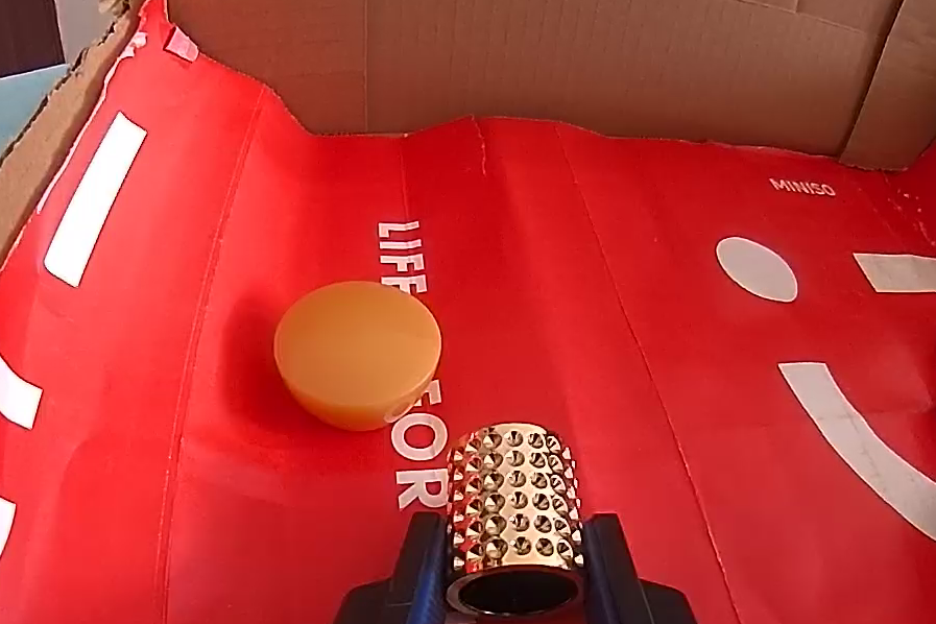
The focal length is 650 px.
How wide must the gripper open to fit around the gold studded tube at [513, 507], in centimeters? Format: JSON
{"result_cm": 2.3}
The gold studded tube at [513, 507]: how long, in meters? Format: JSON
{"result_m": 0.037}
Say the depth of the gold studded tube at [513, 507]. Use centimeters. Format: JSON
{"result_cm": 11.1}
